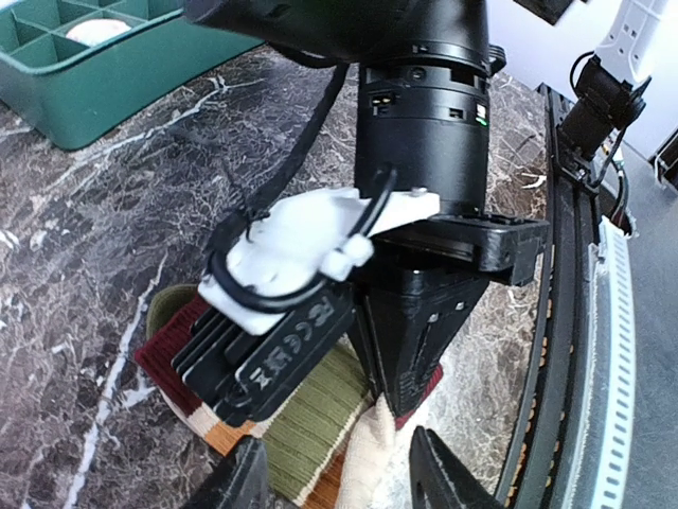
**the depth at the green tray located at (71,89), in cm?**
Around 18.9 cm

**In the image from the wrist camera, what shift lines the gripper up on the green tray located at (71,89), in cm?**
18.1 cm to the left and 11.2 cm up

